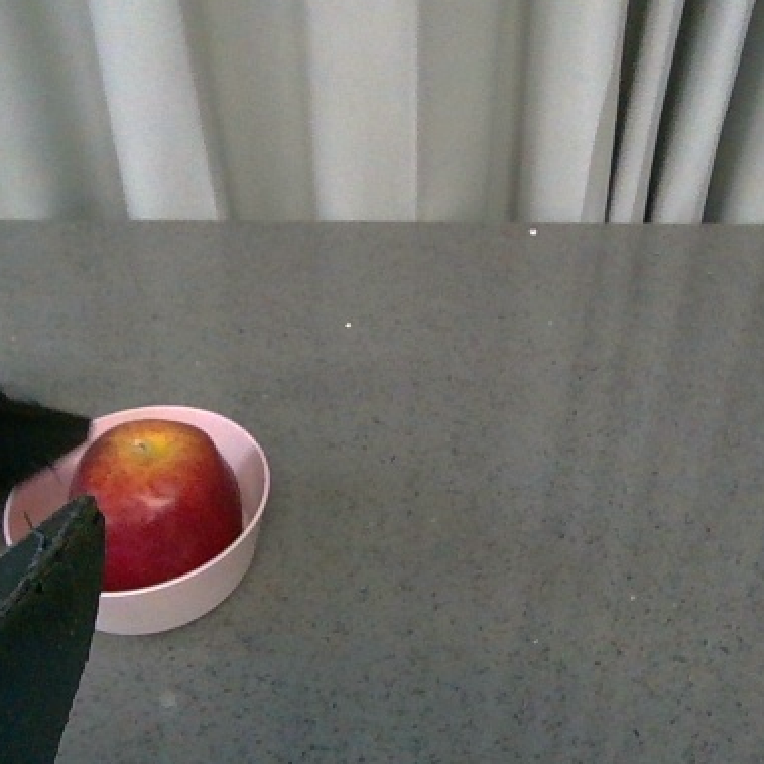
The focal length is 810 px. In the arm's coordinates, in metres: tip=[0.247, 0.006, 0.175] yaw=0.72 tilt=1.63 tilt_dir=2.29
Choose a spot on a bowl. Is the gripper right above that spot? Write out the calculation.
Bowl: pixel (178, 601)
Spot straight below the gripper: below the picture
Error right in the picture ≈ -0.097 m
Error up in the picture ≈ 0.178 m
Picture right, in the arm's axes = (cos(yaw), sin(yaw)) = (cos(0.72), sin(0.72)) = (0.752, 0.659)
Picture up, in the arm's axes = (-sin(yaw), cos(yaw)) = (-0.659, 0.752)
Move = error right × picture right + error up × picture up = -0.097 × (0.752, 0.659) + 0.178 × (-0.659, 0.752) = (-0.190, 0.070) m
New position = tip + move = (0.247, 0.006) + (-0.190, 0.070) = (0.057, 0.076) m
Distance to move = √((-0.190)² + 0.070²) = 0.202 m
Lined up (within 0.02 m)? 0.202 ≥ 0.02, so no
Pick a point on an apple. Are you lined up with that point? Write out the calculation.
Apple: pixel (152, 498)
Spot straight below the gripper: below the picture
Error right in the picture ≈ -0.104 m
Error up in the picture ≈ 0.189 m
Picture right, in the arm's axes = (cos(yaw), sin(yaw)) = (cos(0.72), sin(0.72)) = (0.752, 0.659)
Picture up, in the arm's axes = (-sin(yaw), cos(yaw)) = (-0.659, 0.752)
Move = error right × picture right + error up × picture up = -0.104 × (0.752, 0.659) + 0.189 × (-0.659, 0.752) = (-0.203, 0.074) m
New position = tip + move = (0.247, 0.006) + (-0.203, 0.074) = (0.044, 0.080) m
Distance to move = √((-0.203)² + 0.074²) = 0.216 m
Lined up (within 0.02 m)? 0.216 ≥ 0.02, so no
